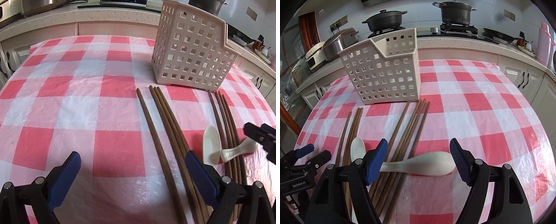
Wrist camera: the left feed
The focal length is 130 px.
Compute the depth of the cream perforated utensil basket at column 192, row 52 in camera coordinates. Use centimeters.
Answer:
18.4 centimeters
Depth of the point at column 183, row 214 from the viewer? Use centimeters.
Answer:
10.3 centimeters
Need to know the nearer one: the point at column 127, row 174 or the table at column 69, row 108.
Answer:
the point at column 127, row 174
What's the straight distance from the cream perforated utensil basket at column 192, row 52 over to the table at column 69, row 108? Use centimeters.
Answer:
20.4 centimeters
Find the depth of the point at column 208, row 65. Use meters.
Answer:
0.201 meters
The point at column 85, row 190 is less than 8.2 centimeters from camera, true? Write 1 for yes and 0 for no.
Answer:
0
